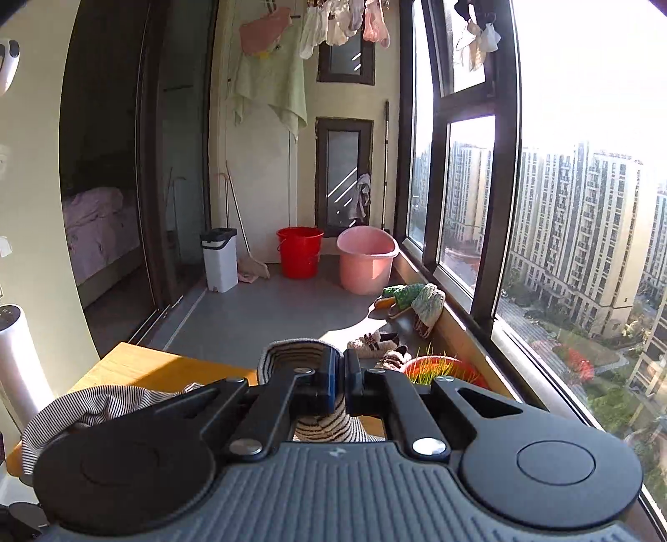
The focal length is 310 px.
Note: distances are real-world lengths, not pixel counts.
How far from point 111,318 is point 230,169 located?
4.409ft

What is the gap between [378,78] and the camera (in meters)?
2.023

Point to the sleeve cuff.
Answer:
[291,359]

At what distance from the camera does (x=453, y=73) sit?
1.314 m

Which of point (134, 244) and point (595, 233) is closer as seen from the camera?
point (595, 233)

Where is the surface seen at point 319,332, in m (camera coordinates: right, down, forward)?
(-0.092, 0.256, 1.597)

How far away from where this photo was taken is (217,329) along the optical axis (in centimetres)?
156.6

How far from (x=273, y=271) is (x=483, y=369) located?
1690mm

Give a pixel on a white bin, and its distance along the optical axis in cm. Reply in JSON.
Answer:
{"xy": [219, 259], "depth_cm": 186.4}

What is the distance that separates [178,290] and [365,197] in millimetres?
1516

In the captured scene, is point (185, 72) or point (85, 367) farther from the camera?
point (185, 72)

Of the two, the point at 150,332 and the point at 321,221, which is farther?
the point at 321,221

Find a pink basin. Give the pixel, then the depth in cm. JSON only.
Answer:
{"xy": [366, 260], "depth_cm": 191.2}

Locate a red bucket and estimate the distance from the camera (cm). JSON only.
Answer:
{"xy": [300, 252], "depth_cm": 215.0}

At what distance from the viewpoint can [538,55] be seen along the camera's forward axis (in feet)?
2.299

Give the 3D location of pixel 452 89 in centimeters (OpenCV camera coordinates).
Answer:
(62.3, -104.6, 136.8)

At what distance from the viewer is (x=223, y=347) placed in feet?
4.683

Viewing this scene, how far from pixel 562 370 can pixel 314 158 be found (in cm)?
212.2

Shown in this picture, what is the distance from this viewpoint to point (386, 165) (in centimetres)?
227.0

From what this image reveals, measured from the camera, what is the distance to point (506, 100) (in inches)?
35.18

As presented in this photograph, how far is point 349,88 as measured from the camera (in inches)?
80.94
